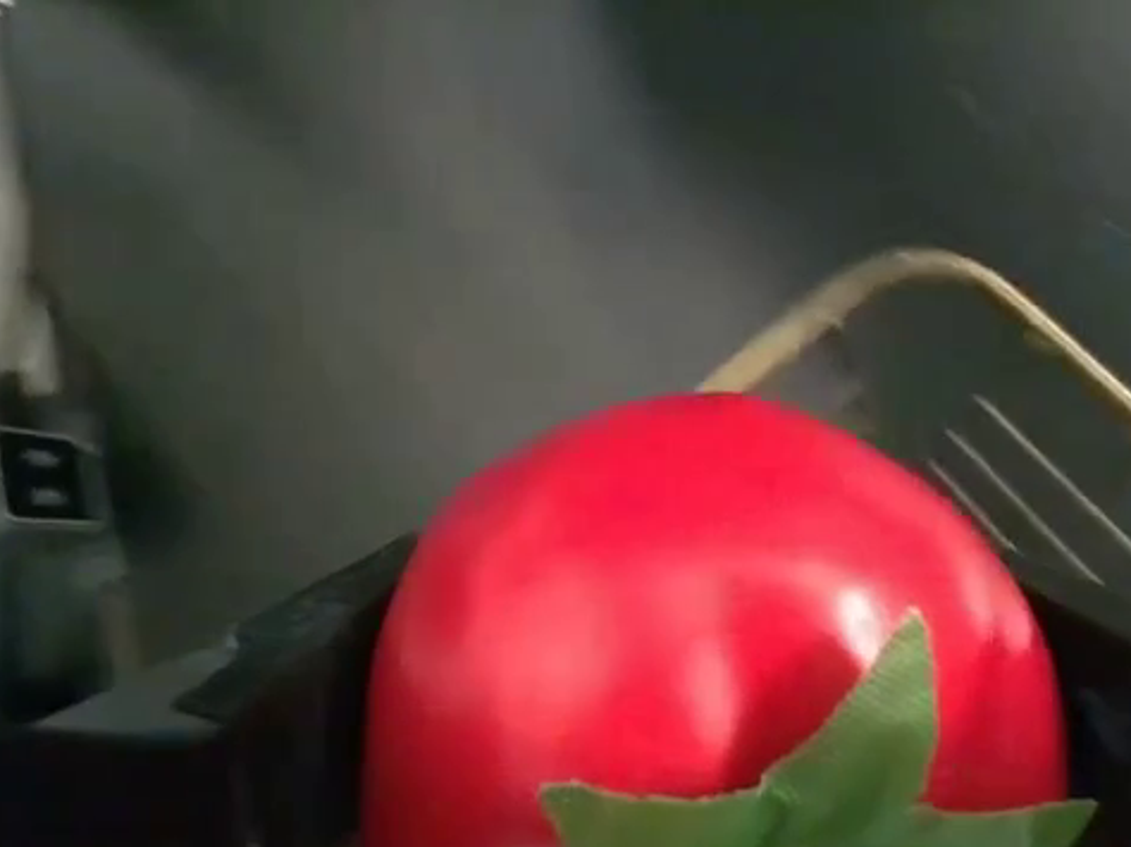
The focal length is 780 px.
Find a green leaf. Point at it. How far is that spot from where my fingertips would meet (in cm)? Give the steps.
Where the fingertips would meet: at (698, 563), depth: about 10.9 cm
Green leaf: at (612, 824), depth: about 5.8 cm
Ahead = object depth - fingertip depth = 5.8 - 10.9 = -5.1 cm
Right of the fingertips: about -1.1 cm
Down from the fingertips: about 1.1 cm
Distance = sqrt(ahead^2 + right^2 + down^2) = sqrt((-5.1)^2 + (-1.1)^2 + 1.1^2) = 5.3 cm
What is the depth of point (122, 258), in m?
0.371
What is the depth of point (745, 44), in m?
0.301
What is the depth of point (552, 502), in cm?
7.4
